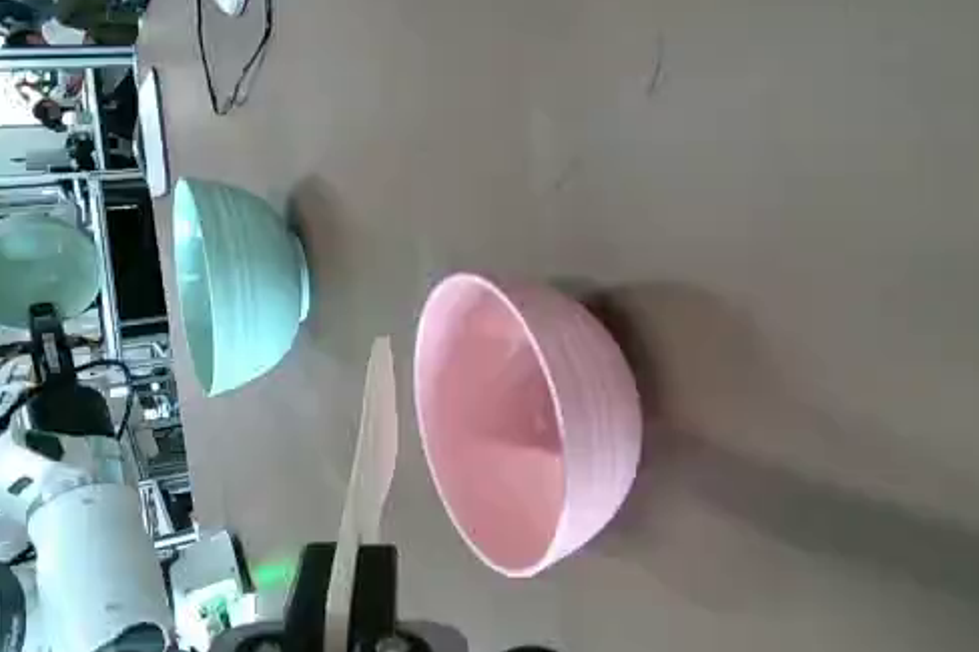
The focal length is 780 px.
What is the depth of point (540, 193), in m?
0.349
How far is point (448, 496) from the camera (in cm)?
34.5
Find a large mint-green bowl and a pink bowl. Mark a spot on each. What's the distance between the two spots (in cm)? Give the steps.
Large mint-green bowl: at (241, 261), depth ≈ 63.1 cm
Pink bowl: at (526, 400), depth ≈ 35.1 cm
Difference across the image ≈ 20.1 cm
Depth difference = 63.1 - 35.1 = 28.0 cm
Straight-line distance = sqrt(difference across the image^2 + depth difference^2) = sqrt(20.1^2 + 28.0^2) = 34.5 cm
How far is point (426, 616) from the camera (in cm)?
54.5
